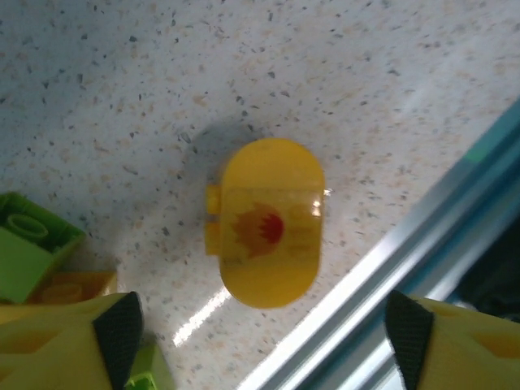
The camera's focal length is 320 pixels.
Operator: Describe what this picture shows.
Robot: A close view from above a speckled surface shows toy bricks lying near a metal rail, with the gripper's fingers at the bottom corners.
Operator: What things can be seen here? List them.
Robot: There is a yellow rounded brick with a red mark, some green and yellow bricks, a speckled surface, a metal rail and two gripper fingers.
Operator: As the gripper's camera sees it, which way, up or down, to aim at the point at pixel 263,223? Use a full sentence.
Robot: To point right at the point at pixel 263,223, the image-frame shift for the gripper is up.
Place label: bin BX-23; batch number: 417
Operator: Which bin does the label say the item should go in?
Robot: The item should go in bin BX-23.
